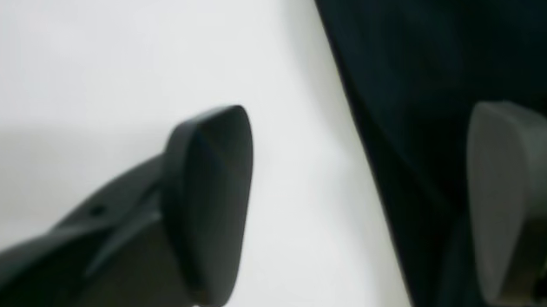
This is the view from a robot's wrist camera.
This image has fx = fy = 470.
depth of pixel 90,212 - 8.6 cm.
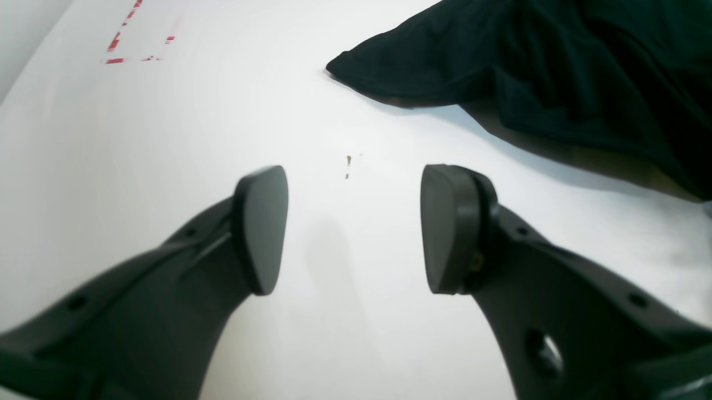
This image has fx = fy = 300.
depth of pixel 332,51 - 33.0 cm.
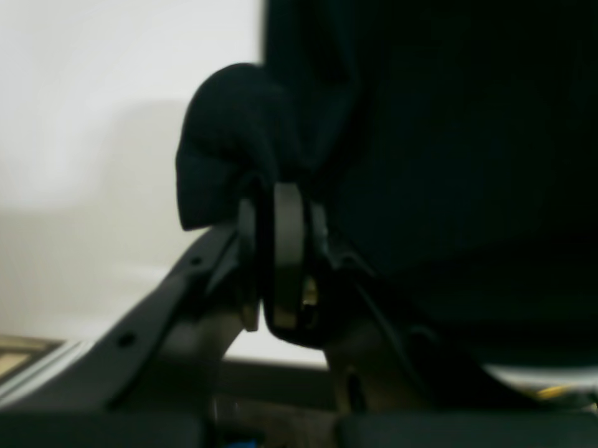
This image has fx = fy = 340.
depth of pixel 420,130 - 15.9 cm.
